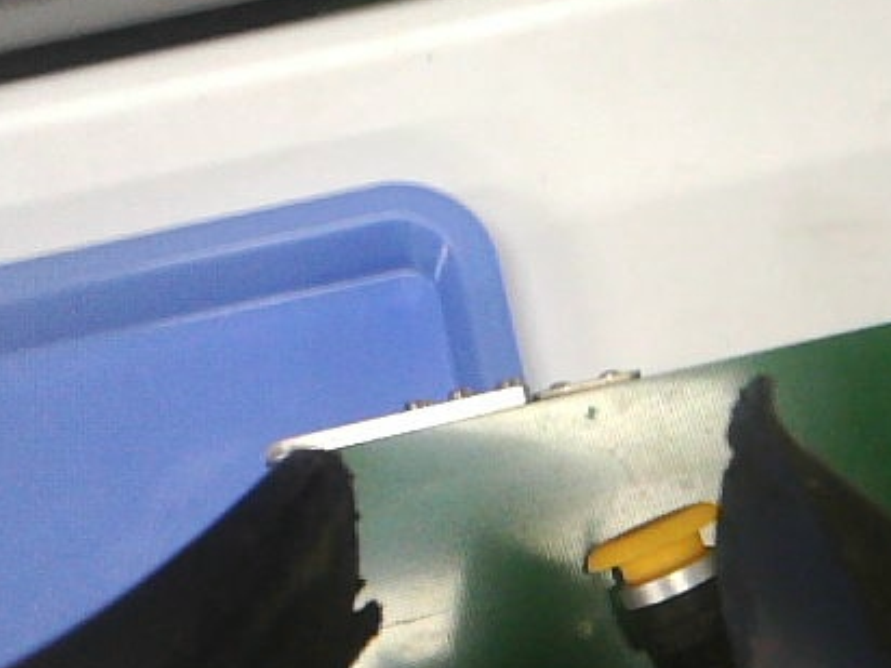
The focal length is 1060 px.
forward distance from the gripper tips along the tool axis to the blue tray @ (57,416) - 23.2 centimeters.
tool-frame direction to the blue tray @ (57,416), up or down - Down.
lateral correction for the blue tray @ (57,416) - Left.
